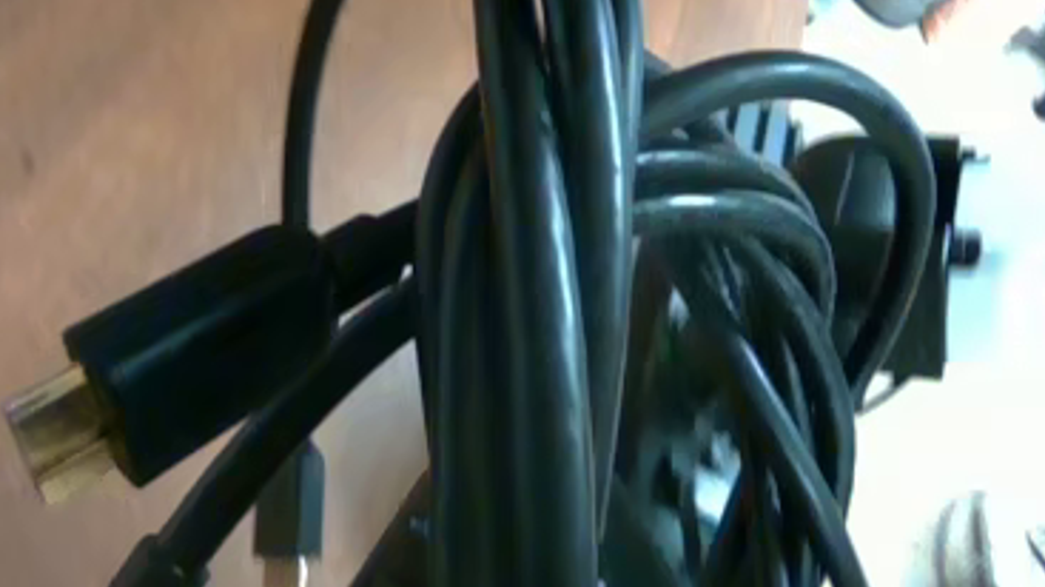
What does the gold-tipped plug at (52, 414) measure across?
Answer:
The gold-tipped plug at (52, 414): about 1.0 cm.
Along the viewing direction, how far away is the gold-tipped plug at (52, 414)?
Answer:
The camera is 10.5 cm from the gold-tipped plug at (52, 414).
